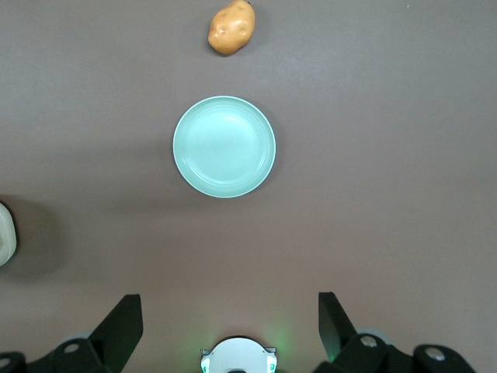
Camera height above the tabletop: 60.1 cm.
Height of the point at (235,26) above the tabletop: 5.1 cm.
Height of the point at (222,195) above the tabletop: 1.9 cm.
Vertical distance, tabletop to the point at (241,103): 1.7 cm.
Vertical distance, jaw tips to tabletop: 46.7 cm.
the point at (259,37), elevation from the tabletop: 0.0 cm.
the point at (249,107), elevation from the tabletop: 1.8 cm.
